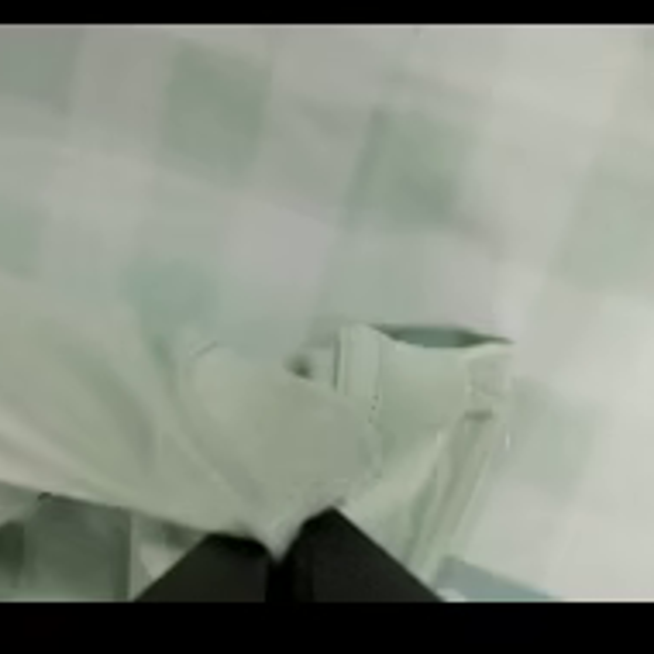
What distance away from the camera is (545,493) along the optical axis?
1.112 ft

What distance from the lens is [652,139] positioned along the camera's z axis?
29.8 centimetres

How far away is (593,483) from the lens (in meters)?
0.335

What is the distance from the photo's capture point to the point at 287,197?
319mm

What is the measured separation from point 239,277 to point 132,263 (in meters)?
0.046

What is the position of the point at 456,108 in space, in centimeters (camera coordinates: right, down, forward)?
(4.8, -8.2, 30.5)

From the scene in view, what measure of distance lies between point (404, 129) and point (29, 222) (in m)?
0.160

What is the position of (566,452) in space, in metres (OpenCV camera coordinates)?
(0.099, 0.053, 0.334)

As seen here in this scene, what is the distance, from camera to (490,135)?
30.5cm

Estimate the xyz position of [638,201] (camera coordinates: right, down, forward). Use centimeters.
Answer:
(11.5, -4.6, 30.3)

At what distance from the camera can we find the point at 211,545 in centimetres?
15.2

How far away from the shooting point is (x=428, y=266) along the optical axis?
12.63 inches

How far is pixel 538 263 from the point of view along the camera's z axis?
0.316 meters

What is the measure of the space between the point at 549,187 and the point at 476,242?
33mm

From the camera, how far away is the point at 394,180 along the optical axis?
1.034 ft

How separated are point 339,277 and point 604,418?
0.122 metres

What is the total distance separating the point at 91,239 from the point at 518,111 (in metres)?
0.177

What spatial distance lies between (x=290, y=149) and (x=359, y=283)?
60 mm
